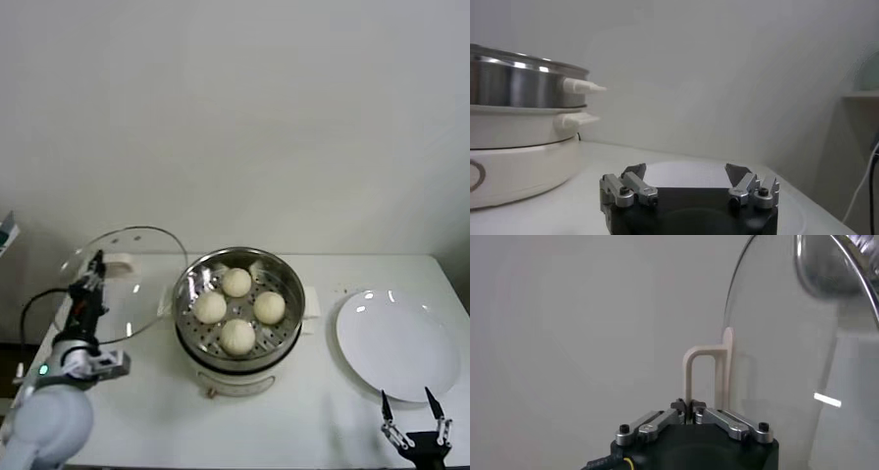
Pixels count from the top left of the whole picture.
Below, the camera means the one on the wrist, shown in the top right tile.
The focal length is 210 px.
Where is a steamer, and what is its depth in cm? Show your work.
Location: (522, 136)
Edge pixels: (537, 57), (537, 194)
Apparent size = 194 - 57 = 137 px
Physical size: about 21.8 cm
Depth = focal length * physical size / apparent size = 210 * 21.8 / 137 = 33.4 cm
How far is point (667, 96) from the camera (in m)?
0.712
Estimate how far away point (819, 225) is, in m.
0.377
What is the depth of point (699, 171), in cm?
52.9
